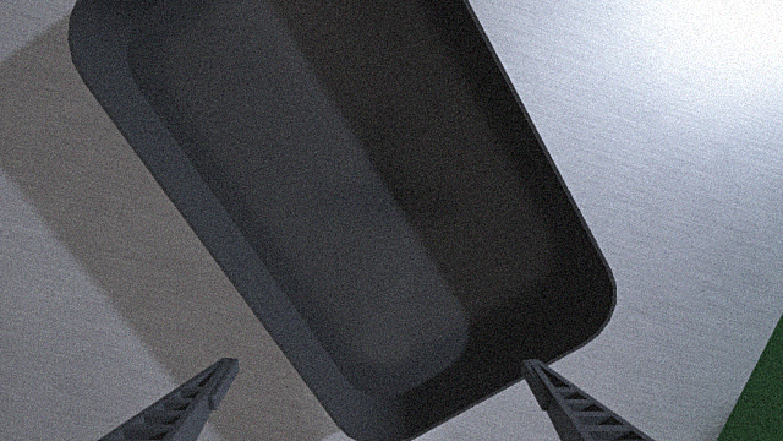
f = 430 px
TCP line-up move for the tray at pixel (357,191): left: 0.016 meters / up: 0.041 meters
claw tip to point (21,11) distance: 0.297 meters
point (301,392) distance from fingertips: 0.185 meters
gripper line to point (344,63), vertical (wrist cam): up: 0.120 meters
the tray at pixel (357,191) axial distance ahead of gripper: 0.138 meters
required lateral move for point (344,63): left
